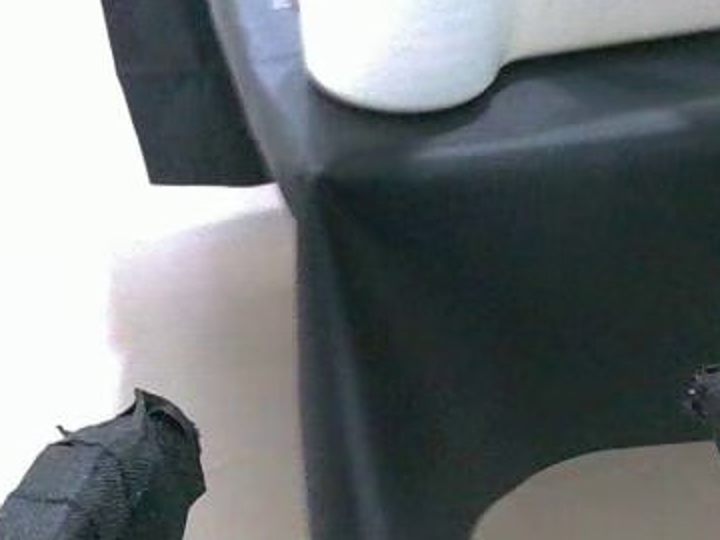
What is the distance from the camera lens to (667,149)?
248mm

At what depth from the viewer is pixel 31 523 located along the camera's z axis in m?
0.070

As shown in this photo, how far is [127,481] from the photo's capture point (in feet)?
0.265

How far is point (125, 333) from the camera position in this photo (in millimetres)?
1137

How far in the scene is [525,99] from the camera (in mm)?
250

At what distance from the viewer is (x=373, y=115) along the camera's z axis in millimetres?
244

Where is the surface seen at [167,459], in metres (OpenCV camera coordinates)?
(-0.022, 0.022, 0.091)

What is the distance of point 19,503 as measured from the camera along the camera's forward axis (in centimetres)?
7.3

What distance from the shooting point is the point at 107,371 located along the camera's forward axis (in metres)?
1.078

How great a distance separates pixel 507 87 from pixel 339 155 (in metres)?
0.062

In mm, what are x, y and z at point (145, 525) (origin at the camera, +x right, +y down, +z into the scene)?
(-23, 27, 84)

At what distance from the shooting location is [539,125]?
0.240m

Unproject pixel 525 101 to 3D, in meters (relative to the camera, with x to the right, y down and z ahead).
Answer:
(0.050, -0.051, 0.249)
